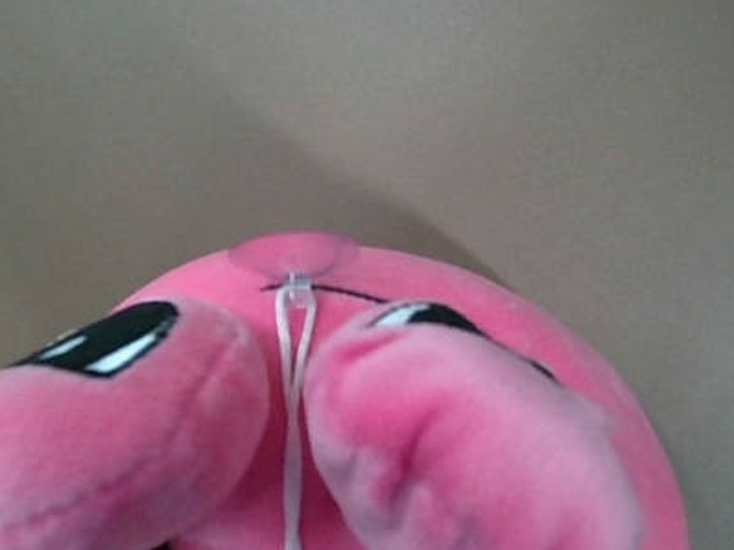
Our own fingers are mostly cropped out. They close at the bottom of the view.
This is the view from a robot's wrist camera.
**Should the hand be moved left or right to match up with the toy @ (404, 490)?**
right

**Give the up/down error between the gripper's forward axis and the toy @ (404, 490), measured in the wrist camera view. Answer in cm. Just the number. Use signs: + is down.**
-3.4

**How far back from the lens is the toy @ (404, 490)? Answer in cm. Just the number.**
11.0

